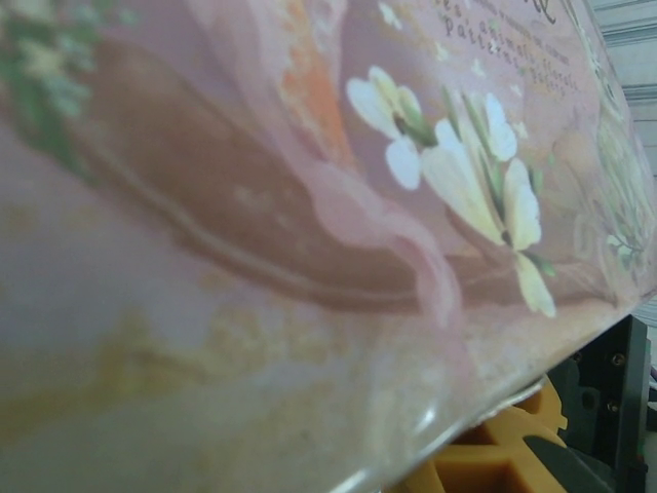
Tell me which of the point at 634,427 and the point at 492,141 sits nearer to the lens.
=> The nearer one is the point at 492,141.
The point at 634,427 from the point at 440,67, distance? Round it.
=> 0.13 meters or so.
The point at 530,245 is how far from the camera? Round it.
=> It's 0.10 meters away.
Where along the depth axis is the point at 440,67, counting from the camera? Round it.
=> It's roughly 0.09 meters from the lens.
From the viewpoint of this shot, is the point at 406,27 under 0.033 meters away? Write 1 for yes and 0 for no.
=> 0
the camera and the point at 390,143 less than 0.1 meters apart? Write 1 for yes and 0 for no.
=> 1
